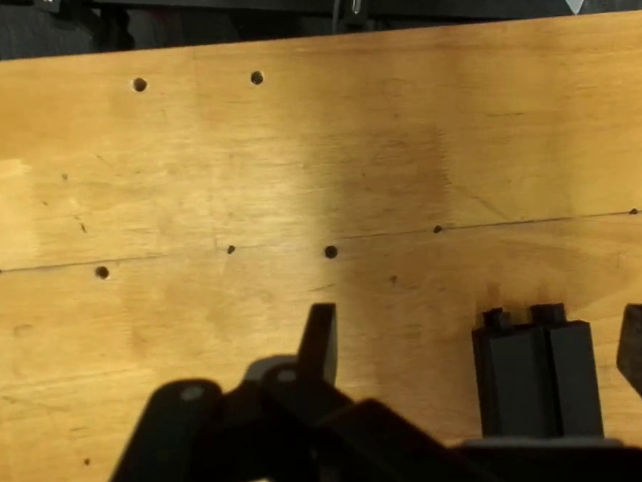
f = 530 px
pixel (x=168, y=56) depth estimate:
38.6 cm
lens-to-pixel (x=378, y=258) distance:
37.7 cm
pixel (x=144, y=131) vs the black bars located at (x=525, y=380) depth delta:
5.7 cm
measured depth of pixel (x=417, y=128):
37.4 cm
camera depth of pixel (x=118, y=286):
39.0 cm
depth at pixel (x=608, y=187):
36.4 cm
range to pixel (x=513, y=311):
37.1 cm
